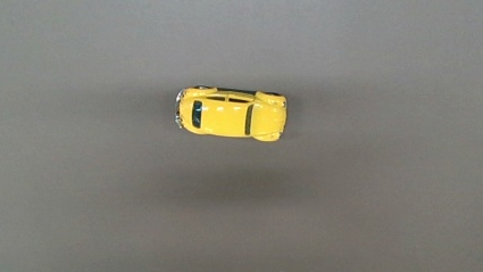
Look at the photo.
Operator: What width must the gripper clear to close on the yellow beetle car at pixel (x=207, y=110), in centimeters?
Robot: 4.8
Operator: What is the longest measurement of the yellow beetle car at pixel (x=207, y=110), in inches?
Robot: 4.2
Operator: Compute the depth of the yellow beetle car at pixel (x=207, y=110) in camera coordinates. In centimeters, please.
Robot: 41.6
